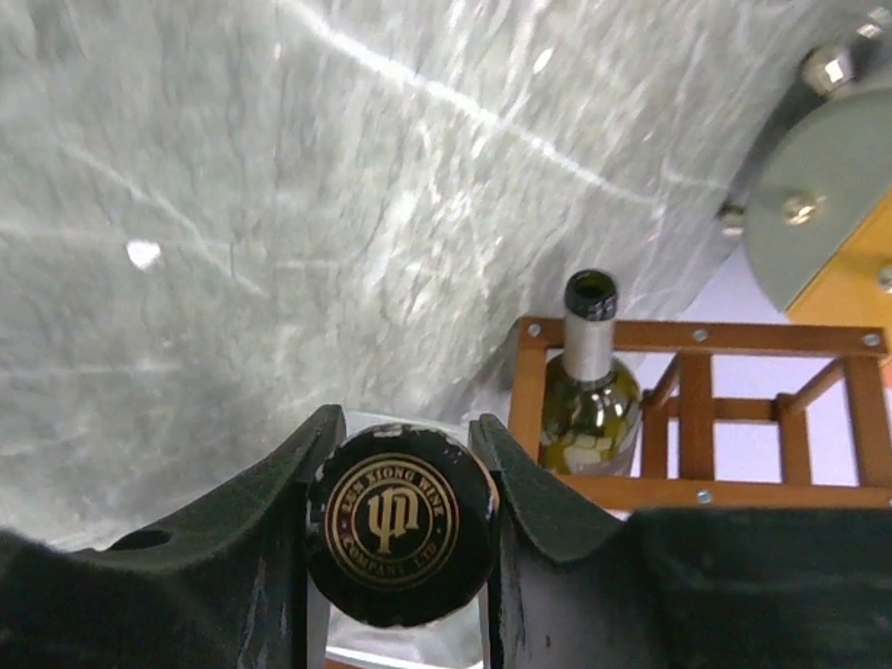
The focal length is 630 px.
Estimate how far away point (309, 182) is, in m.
0.206
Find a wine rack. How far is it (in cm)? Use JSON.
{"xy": [803, 341], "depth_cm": 39.2}
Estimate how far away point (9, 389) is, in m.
0.186
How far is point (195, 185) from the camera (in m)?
0.178
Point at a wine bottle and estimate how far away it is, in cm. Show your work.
Position in the image: (590, 421)
Endpoints: (545, 369), (634, 375)
Apparent size = sqrt((634 - 545)**2 + (375 - 369)**2) = 89 px
Real size ~ 5.8 cm
Distance from the camera = focal length * real size / apparent size = 630 * 5.8 / 89 = 41.1 cm
